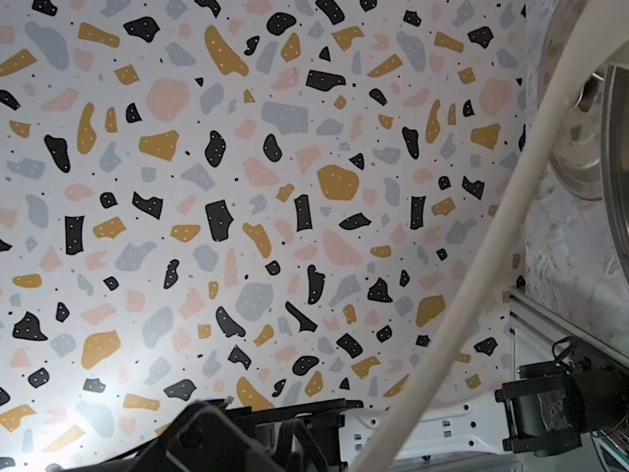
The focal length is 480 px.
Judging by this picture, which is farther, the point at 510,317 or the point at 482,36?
the point at 510,317

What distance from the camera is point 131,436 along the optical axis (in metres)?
0.832

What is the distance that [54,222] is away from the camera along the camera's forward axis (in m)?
0.798

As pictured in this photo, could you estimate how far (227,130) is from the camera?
0.778m

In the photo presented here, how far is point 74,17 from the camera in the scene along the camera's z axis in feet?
2.484

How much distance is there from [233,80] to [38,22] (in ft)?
0.817

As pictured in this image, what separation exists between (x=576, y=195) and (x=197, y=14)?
1.919ft

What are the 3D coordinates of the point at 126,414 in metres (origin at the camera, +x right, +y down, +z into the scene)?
(-0.268, 0.252, 0.829)

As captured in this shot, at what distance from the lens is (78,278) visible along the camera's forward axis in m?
0.808

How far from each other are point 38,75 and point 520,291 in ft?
2.523

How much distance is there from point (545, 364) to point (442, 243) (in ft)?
1.097

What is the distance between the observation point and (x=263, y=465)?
0.178 m

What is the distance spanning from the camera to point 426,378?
13.9 cm

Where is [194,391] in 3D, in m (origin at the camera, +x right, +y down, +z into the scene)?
(-0.172, 0.225, 0.826)

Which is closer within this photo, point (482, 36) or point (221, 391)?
point (482, 36)

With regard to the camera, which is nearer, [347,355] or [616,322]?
[616,322]

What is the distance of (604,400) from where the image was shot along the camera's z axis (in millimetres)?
470

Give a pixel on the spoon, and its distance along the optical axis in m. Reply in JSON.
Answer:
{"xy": [509, 222], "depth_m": 0.136}
